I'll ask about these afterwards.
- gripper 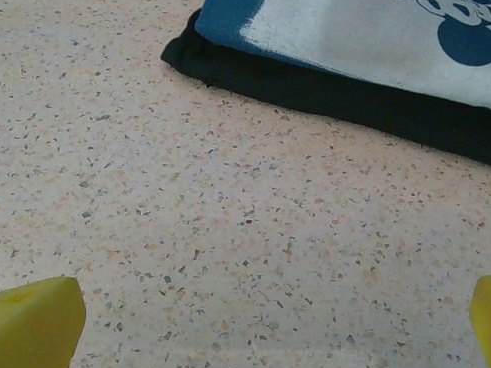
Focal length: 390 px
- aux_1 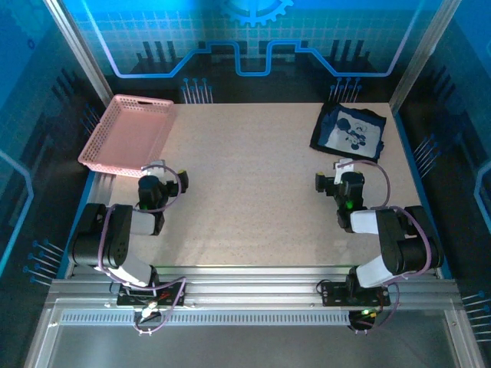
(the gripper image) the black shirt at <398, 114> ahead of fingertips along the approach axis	12.6 cm
